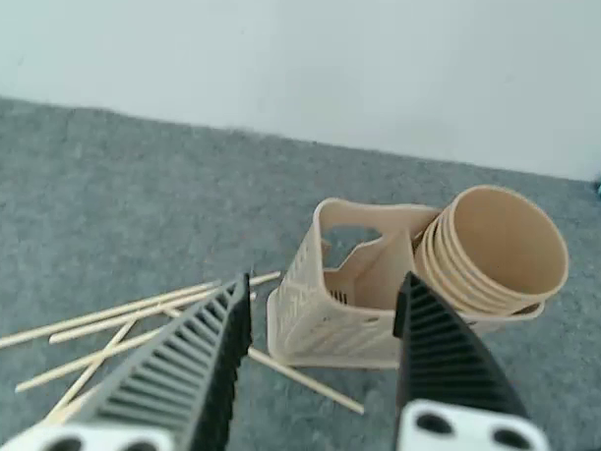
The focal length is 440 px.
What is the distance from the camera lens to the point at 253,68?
0.473 meters

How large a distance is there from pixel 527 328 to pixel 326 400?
0.214 meters

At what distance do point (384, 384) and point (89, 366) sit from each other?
0.776 ft

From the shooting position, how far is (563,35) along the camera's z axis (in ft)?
1.409

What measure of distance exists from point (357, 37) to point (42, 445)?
0.440m

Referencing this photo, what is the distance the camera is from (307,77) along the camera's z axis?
48.1 centimetres

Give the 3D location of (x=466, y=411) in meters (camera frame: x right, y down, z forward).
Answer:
(0.029, 0.033, 0.079)

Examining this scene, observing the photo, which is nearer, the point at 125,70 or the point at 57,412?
the point at 57,412

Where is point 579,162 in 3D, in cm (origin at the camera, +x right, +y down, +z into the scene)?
(36.1, -8.1, 57.7)

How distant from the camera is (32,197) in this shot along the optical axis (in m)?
0.399

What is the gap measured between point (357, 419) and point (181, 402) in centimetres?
31.0

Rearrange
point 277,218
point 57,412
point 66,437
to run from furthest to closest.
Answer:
point 277,218 > point 57,412 > point 66,437

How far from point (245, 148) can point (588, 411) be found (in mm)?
416

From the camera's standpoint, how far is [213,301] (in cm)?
11.4

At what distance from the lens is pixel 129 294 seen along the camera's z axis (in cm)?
37.9

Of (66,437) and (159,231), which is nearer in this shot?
(66,437)

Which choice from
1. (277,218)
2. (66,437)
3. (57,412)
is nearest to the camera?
(66,437)

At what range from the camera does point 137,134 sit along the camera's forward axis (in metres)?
0.458

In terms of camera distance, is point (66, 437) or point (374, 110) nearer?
point (66, 437)

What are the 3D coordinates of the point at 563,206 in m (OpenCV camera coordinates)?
(0.302, -0.021, 0.512)

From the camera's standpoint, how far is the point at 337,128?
1.772 ft

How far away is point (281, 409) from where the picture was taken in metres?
0.351
